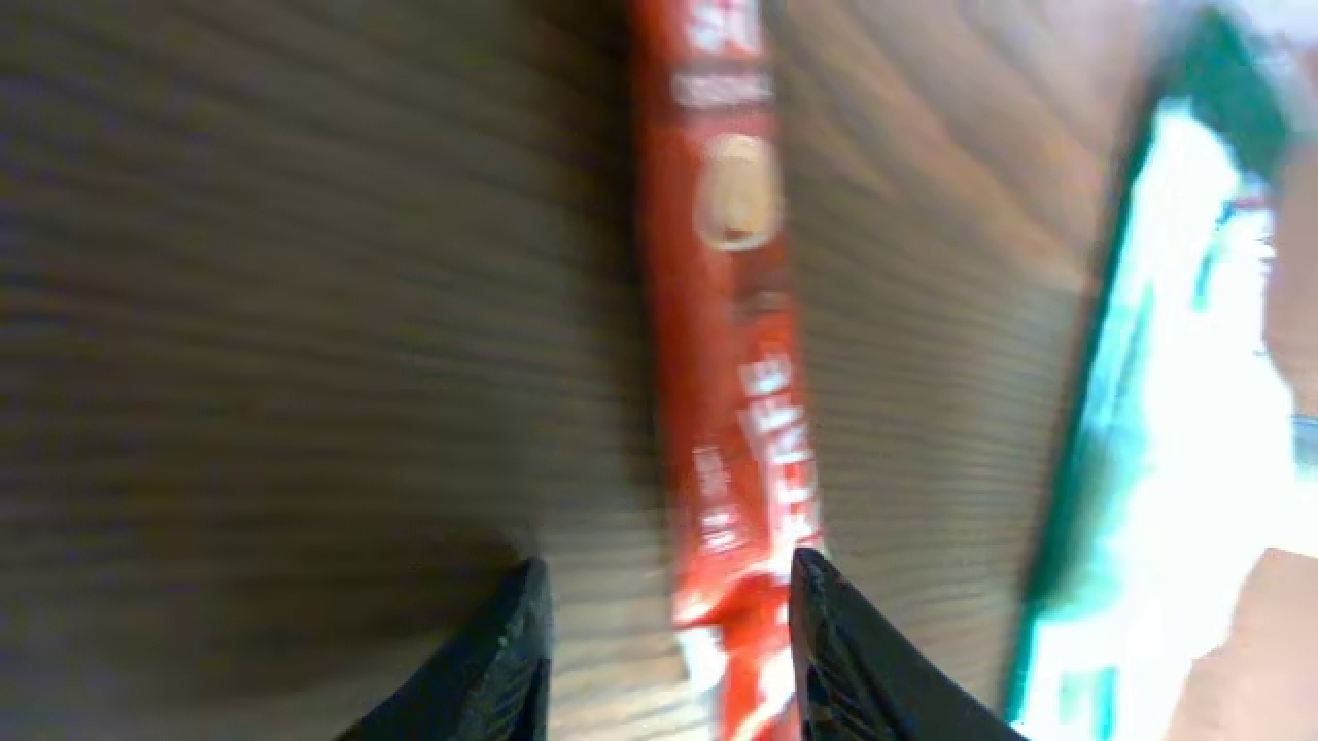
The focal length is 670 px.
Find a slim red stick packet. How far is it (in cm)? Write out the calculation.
Position in the image: (719, 309)
Opposite edges: (657, 375), (795, 363)
Apparent span = √((795 − 657)² + (375 − 363)²) = 139 px
Physical span ≈ 2.1 cm
Distance from the camera = focal length × physical span / apparent span = 670 × 2.1 / 139 = 10.1 cm
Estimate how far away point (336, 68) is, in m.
0.072
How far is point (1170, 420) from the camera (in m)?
0.215
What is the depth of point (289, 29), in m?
0.069
